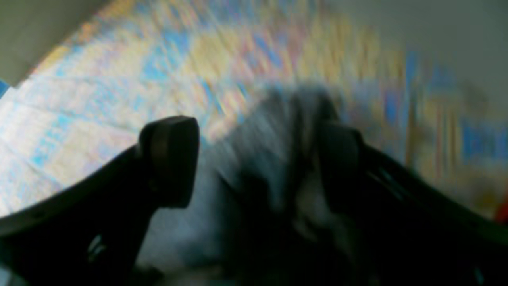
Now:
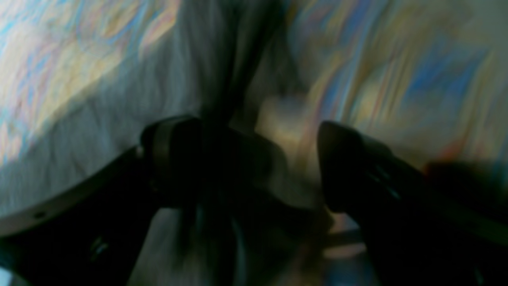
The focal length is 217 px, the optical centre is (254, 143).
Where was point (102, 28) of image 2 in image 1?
hidden
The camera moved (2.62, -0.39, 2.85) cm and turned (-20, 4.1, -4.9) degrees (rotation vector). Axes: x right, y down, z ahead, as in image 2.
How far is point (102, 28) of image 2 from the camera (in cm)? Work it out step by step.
In image 1: hidden, so can't triangulate
Estimated depth ~ 19.3 cm
